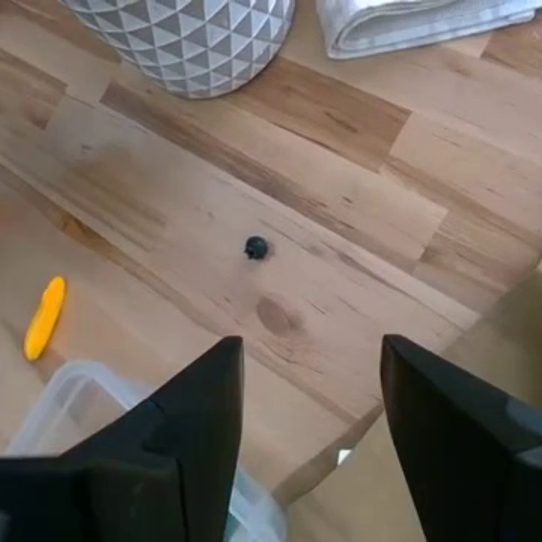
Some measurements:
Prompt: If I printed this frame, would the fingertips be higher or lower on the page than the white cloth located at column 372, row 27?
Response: lower

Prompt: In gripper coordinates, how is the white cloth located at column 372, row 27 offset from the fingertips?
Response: 5.0 centimeters to the right; 9.1 centimeters up; 24.0 centimeters forward

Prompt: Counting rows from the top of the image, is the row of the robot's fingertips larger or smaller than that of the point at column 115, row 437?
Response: smaller

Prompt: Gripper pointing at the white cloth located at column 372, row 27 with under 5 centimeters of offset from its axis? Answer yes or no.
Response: no

